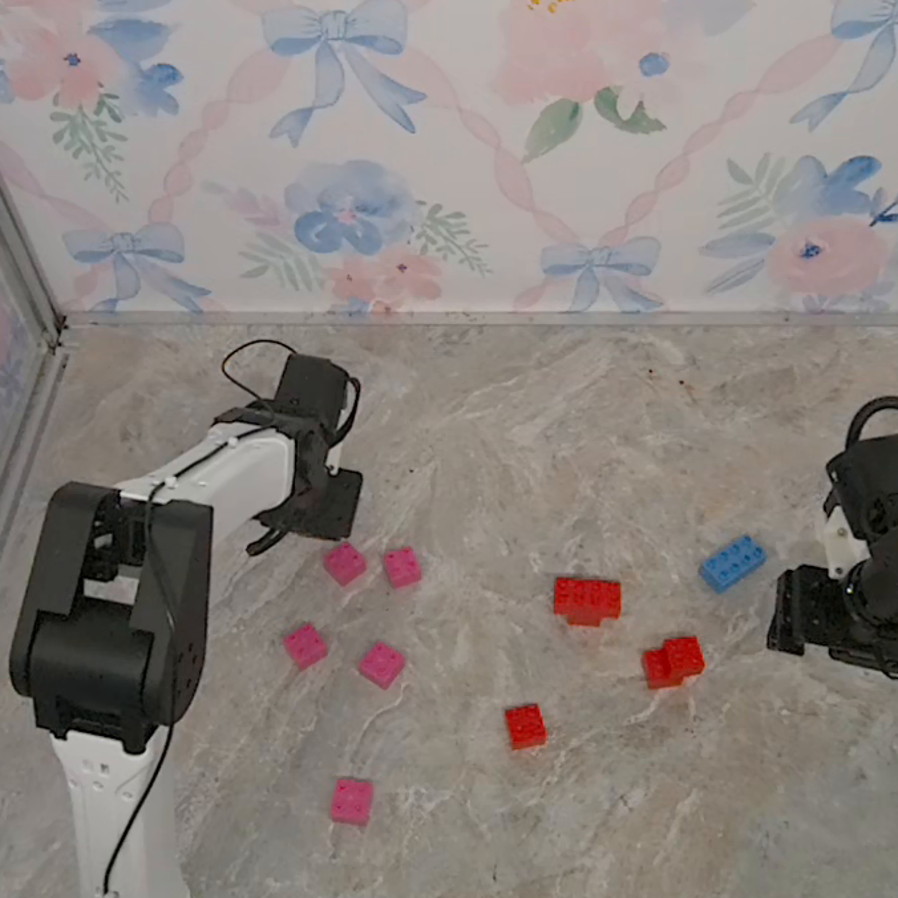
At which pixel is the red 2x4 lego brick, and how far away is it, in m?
(578, 601), 0.951 m
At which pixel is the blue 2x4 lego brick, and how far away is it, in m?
(732, 563), 0.993 m
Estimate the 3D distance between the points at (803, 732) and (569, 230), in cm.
60.5
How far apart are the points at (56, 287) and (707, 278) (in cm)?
80.8
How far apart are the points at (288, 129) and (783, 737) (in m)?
0.79
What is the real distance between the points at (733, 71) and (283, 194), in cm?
50.4
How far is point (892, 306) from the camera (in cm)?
126.3
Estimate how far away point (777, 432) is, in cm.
113.1
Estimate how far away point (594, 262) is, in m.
1.21
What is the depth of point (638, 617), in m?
0.98
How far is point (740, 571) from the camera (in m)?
0.99
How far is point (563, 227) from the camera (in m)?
1.17
